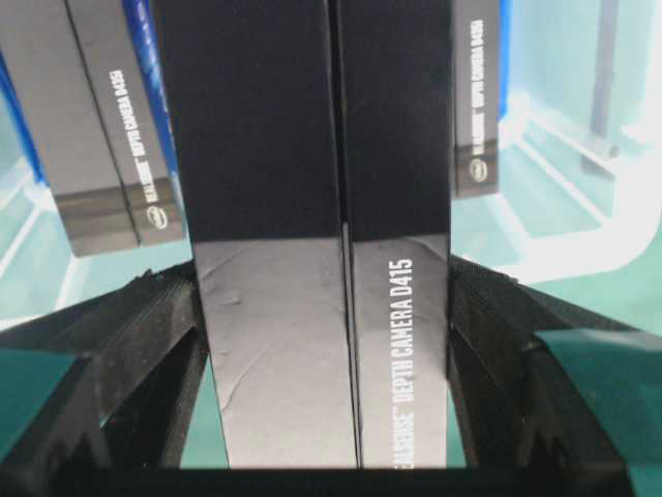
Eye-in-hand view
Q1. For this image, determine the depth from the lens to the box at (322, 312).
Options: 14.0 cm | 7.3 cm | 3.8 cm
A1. 14.0 cm

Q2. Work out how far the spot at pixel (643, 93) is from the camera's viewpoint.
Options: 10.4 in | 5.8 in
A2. 10.4 in

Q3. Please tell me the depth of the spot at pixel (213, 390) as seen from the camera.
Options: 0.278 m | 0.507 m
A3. 0.507 m

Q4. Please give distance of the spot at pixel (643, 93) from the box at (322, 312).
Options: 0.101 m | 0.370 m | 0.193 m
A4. 0.193 m

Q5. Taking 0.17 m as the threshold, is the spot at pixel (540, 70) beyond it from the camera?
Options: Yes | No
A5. Yes

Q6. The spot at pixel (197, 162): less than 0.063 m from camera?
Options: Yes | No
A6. No

